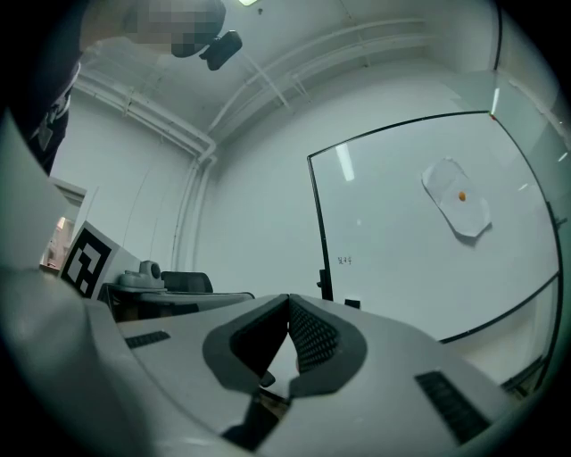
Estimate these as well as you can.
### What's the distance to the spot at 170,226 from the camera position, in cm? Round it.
Approximately 130 centimeters.

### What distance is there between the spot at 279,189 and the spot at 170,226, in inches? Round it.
53 inches or so.

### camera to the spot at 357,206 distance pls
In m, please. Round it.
The camera is 0.48 meters from the spot at 357,206.

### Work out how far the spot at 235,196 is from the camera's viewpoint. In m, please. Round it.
Depth: 1.57 meters.

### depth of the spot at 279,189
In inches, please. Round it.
Its depth is about 46 inches.

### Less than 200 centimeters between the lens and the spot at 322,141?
Yes

